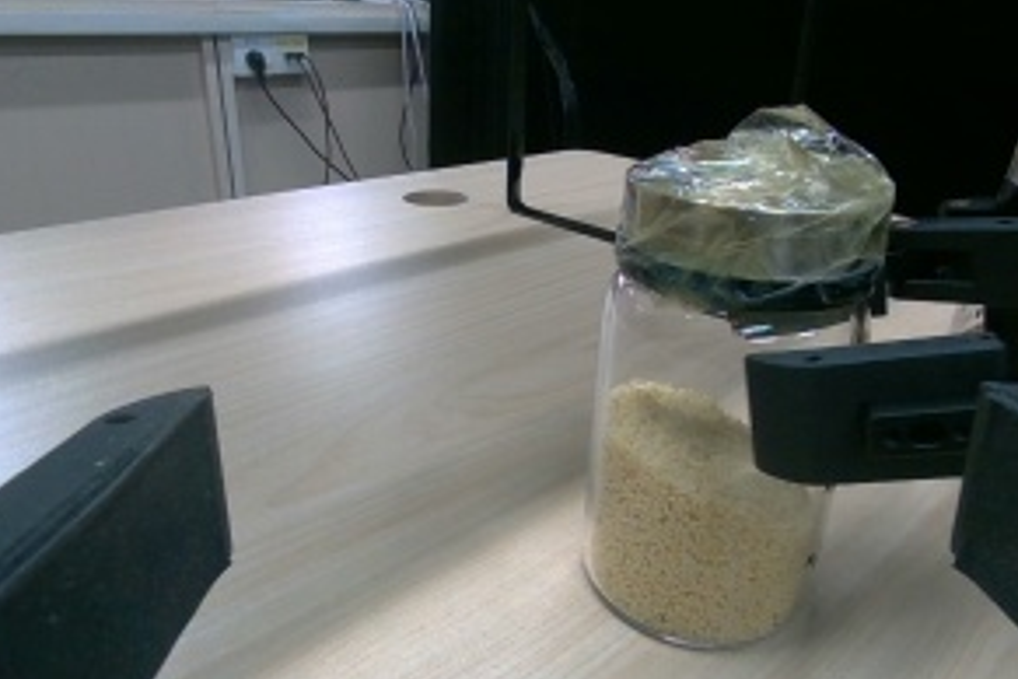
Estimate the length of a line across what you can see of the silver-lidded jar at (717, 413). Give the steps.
Physical span ~ 12.3 cm
Edges: (675, 643), (774, 110)
Apparent span = sqrt((774 - 675)**2 + (643 - 110)**2) = 542 px
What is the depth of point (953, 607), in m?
0.20
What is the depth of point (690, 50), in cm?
131.1
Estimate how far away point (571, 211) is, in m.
0.55
